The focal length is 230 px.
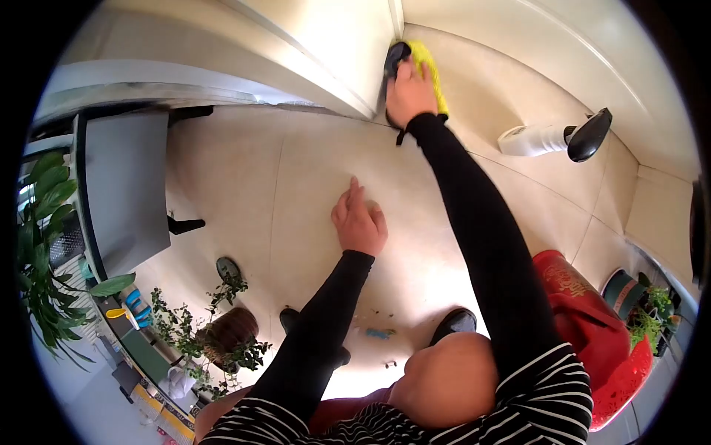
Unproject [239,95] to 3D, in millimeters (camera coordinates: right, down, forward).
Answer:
(-198, -223, 286)

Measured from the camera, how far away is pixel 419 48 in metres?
0.331

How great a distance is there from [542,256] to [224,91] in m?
0.707

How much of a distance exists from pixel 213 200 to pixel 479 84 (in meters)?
0.741

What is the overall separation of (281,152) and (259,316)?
535 millimetres

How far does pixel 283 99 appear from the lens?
33.2 centimetres

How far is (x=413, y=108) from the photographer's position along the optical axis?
0.331m

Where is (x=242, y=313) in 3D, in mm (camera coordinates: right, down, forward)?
(-404, 280, 671)

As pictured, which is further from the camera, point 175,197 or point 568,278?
point 175,197

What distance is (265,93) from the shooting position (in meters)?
0.325

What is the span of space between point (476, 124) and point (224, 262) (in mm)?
768

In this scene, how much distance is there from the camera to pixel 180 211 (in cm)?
62.2

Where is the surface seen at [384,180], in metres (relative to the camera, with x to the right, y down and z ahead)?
(0.051, -0.105, 0.463)

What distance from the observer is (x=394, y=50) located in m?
0.315

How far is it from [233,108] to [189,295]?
0.749m

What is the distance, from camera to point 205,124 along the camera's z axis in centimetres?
49.2

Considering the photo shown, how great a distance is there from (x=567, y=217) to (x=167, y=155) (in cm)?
119.5

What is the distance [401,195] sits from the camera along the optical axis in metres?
0.467

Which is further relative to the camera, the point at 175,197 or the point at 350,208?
the point at 175,197

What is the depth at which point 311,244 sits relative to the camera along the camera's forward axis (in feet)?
1.820
